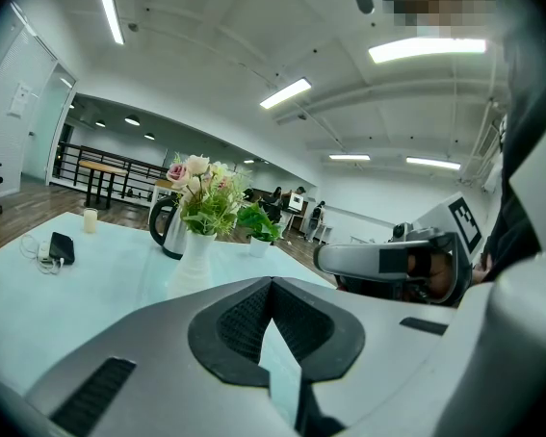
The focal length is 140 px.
i need the depth for pixel column 285, row 180
(in m) A rough figure will do.
Answer:
5.6 m
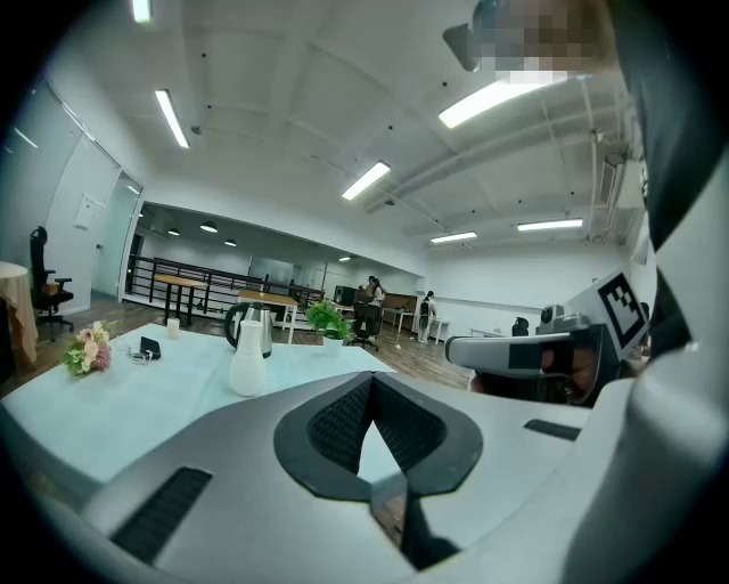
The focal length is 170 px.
i need the depth for pixel column 395, row 152
(in m) A rough figure will do.
Answer:
2.5 m
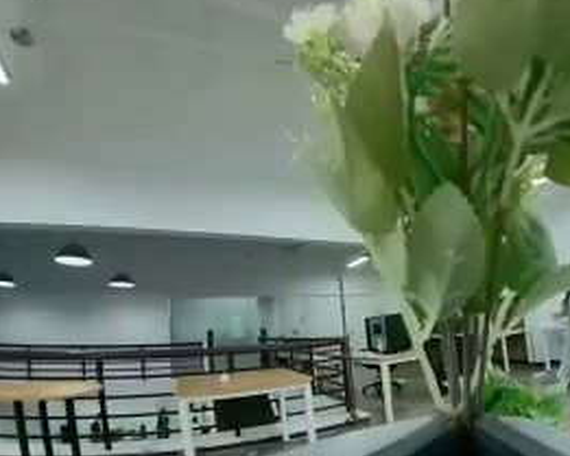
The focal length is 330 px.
i need the depth for pixel column 197, row 219
(in m) A rough figure will do.
Answer:
3.8 m
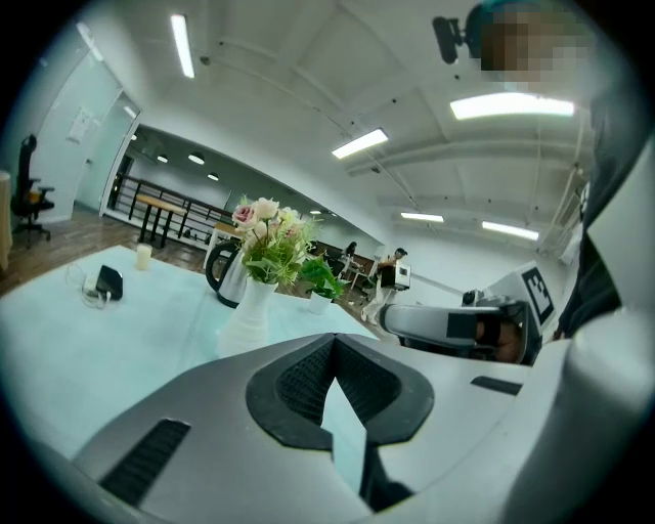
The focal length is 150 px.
i need the depth for pixel column 397, row 233
(in m) A rough figure will do.
Answer:
5.8 m
